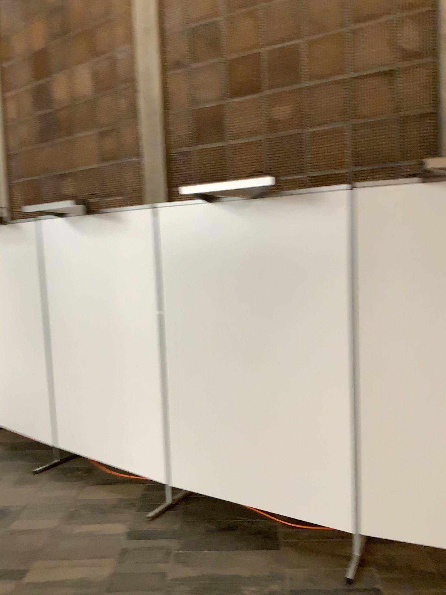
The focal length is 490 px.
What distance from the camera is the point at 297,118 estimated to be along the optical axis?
288 centimetres

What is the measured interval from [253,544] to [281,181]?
2.07 m

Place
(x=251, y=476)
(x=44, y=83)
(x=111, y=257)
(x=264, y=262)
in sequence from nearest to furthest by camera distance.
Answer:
(x=264, y=262) → (x=251, y=476) → (x=111, y=257) → (x=44, y=83)

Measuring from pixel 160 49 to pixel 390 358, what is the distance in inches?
97.1

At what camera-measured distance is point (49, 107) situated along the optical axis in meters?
4.03

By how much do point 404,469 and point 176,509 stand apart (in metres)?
1.48

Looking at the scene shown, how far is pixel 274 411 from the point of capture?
279cm

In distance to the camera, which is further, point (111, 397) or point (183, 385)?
point (111, 397)

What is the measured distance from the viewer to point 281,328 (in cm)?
271

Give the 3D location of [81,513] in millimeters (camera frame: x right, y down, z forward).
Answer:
(-901, 1426, 3160)

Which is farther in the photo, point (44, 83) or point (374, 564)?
point (44, 83)

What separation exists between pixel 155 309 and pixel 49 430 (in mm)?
1703

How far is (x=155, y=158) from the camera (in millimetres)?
3402

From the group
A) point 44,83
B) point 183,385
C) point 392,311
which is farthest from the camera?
point 44,83

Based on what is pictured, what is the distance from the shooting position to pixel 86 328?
3584mm

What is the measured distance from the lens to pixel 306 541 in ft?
9.07

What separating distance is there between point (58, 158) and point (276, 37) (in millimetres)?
2058

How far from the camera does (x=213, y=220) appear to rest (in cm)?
288

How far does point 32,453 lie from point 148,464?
1385 mm

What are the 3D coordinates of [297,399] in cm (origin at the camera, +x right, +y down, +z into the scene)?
(41, 60, 271)

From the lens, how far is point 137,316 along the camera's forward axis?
128 inches

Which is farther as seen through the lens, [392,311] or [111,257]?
[111,257]

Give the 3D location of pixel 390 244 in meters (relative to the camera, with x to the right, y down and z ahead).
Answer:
(0.82, -0.23, 2.41)
